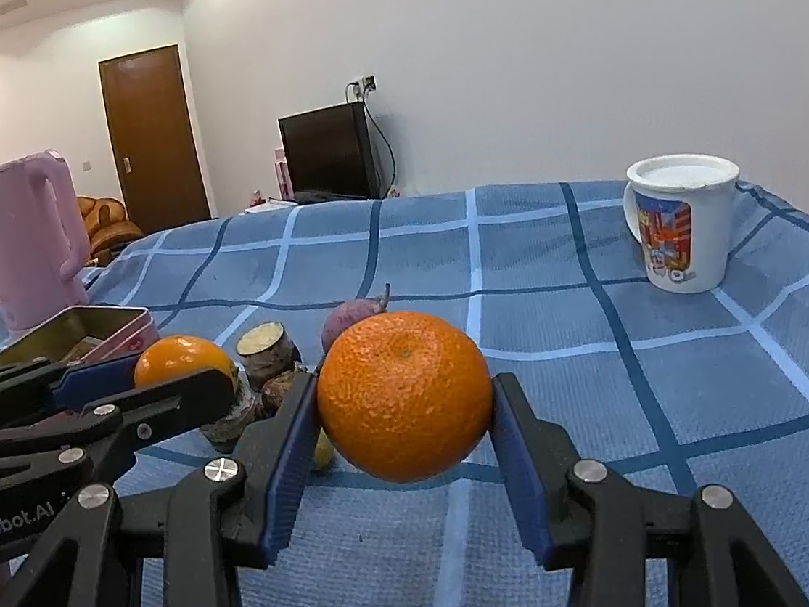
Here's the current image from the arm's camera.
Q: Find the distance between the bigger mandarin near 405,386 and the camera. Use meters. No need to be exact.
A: roughly 0.10 meters
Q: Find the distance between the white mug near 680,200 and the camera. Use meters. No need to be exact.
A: roughly 0.28 meters
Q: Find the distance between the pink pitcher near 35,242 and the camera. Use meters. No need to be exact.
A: roughly 0.42 meters
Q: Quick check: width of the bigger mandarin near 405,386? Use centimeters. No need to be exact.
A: roughly 4 centimeters
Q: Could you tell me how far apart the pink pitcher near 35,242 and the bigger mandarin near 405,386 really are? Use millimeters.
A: roughly 571 millimeters
